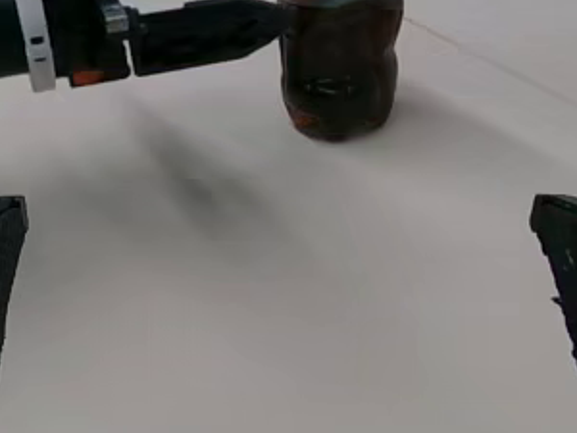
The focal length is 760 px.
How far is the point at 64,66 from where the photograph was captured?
0.325m

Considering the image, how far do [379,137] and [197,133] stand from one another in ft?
0.335

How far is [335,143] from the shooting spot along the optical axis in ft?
1.370

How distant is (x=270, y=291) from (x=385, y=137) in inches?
5.08

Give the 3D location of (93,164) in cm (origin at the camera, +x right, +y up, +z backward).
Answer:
(-10.8, 2.9, -40.9)

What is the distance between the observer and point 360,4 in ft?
1.226

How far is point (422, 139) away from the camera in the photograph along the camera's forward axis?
41.7cm

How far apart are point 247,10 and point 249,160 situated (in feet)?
0.321

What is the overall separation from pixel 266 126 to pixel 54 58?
14.4 cm

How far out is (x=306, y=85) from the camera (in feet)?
1.310

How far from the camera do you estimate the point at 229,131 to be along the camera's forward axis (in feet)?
1.410

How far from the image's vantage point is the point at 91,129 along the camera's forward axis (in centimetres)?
43.7

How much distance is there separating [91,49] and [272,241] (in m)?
0.121

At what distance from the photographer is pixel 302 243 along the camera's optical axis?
35.6 centimetres

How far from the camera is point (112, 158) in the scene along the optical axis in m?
0.413

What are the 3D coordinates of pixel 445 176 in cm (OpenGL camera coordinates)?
(7.8, 2.1, -39.2)

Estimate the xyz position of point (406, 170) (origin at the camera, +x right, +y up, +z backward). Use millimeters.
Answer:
(60, 24, -397)

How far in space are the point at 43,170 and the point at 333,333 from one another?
0.194 meters
